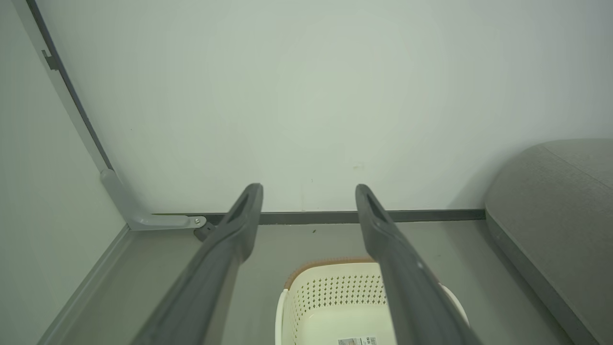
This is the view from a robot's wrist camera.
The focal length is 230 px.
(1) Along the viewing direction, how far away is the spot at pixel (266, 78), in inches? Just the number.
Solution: 19.6
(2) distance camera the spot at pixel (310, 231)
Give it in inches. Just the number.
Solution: 29.0
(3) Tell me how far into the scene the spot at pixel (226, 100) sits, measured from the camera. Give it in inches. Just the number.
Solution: 20.7
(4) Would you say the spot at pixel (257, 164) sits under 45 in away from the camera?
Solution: yes
